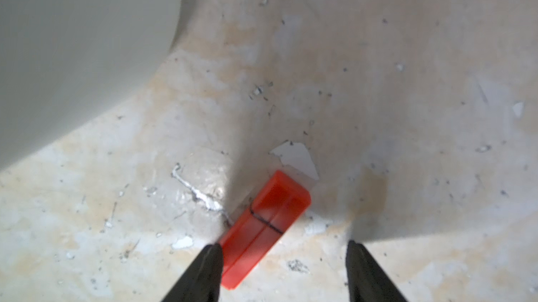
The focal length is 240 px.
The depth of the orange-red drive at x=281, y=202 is 90 mm.
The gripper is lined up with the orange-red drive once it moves 2 mm right and 23 mm up.
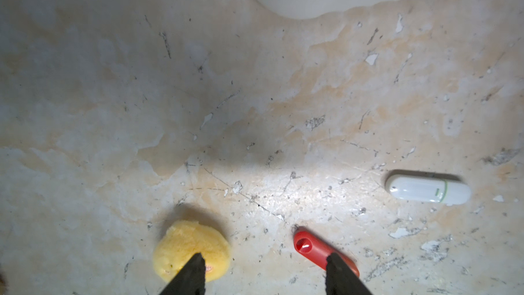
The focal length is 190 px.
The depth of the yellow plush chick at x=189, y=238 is 145 mm.
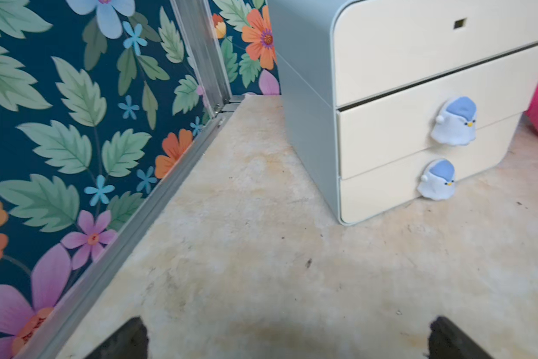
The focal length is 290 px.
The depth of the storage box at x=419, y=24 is 170 mm.
